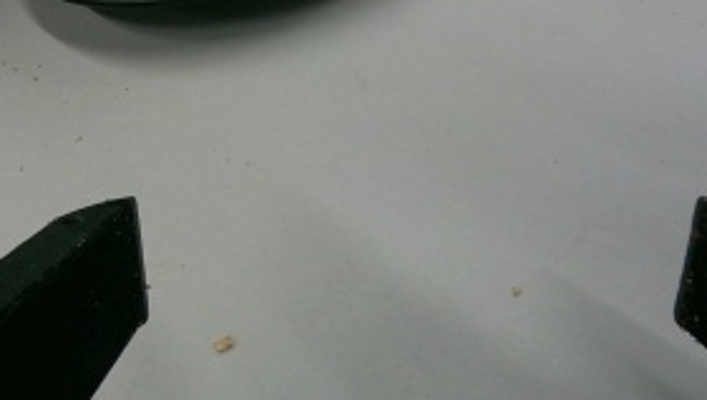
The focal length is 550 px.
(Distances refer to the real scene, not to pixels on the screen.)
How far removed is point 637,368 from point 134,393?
0.359 ft

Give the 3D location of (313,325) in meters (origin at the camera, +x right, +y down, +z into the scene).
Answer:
(-0.009, 0.029, 0.130)

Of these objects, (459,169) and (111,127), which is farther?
(111,127)

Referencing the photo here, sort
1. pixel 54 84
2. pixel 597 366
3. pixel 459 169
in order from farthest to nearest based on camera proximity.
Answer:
pixel 54 84
pixel 459 169
pixel 597 366

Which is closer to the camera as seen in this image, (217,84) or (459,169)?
(459,169)

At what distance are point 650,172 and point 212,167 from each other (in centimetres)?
11.8

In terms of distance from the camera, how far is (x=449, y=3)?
0.593 feet

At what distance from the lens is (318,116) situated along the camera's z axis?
0.538ft

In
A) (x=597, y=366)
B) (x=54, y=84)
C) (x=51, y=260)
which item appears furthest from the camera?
(x=54, y=84)

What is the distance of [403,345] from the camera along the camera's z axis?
0.405 feet

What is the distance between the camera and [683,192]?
12.9cm

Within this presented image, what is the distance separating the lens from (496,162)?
0.144m

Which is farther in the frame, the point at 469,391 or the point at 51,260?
the point at 469,391

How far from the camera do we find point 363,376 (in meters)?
0.121

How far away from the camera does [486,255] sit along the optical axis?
13.1 cm

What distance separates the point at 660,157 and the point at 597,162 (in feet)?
0.050

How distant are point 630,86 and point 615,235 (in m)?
0.047

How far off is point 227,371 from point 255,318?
0.013m

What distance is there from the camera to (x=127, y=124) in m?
0.178

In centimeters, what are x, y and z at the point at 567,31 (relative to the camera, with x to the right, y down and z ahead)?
(6.6, -5.2, 16.4)

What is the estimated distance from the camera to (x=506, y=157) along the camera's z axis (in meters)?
0.144

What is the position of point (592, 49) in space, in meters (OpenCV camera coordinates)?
(0.071, -0.045, 0.158)

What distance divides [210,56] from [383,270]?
104mm
